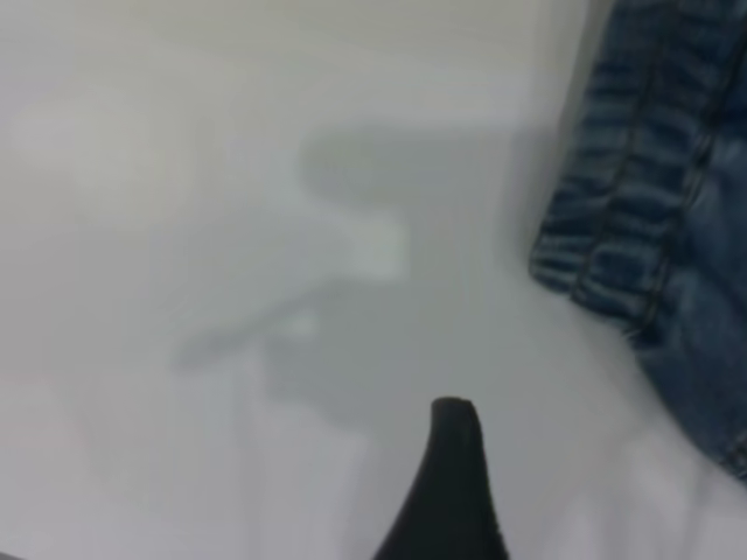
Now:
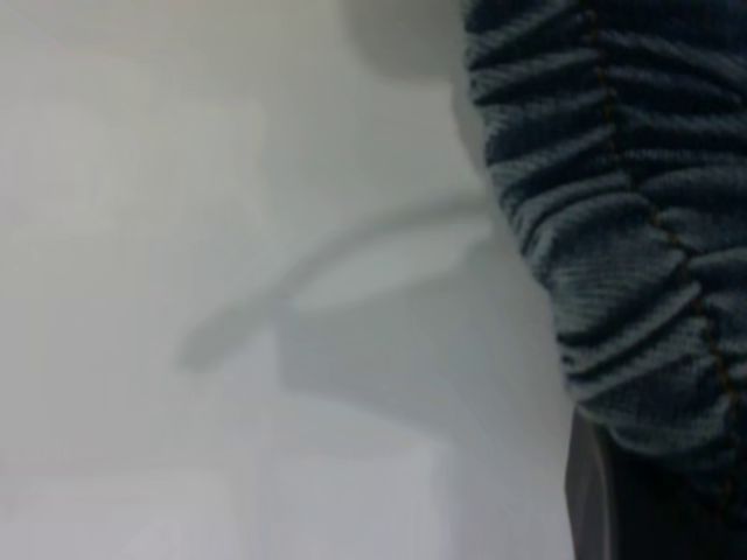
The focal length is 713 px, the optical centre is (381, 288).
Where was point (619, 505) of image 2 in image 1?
on the gripper
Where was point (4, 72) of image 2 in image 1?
out of view
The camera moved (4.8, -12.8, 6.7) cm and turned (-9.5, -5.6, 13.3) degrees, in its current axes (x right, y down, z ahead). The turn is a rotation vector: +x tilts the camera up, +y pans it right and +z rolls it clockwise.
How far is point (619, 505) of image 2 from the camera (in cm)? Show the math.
In image 1: it moves with the camera, so can't triangulate
Depth ≈ 9.3 cm
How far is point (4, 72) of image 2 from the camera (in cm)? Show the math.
In image 1: out of view, so can't triangulate
Depth ≈ 14.4 cm
